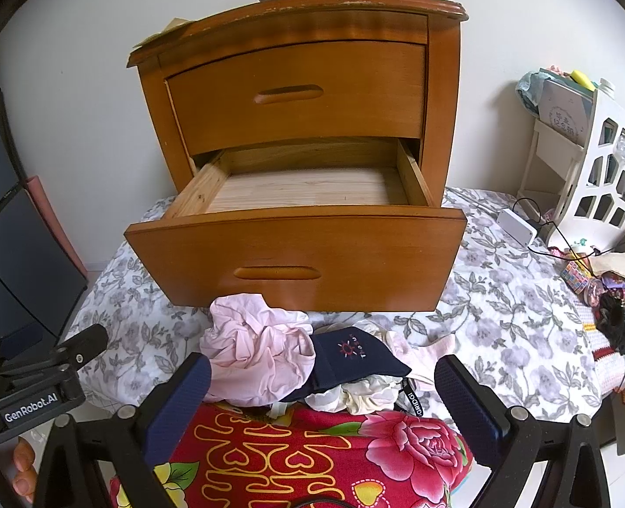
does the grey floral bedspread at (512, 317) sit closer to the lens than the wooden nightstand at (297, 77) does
No.
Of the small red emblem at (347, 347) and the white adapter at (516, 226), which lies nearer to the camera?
small red emblem
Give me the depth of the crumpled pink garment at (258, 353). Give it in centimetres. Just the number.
27.4
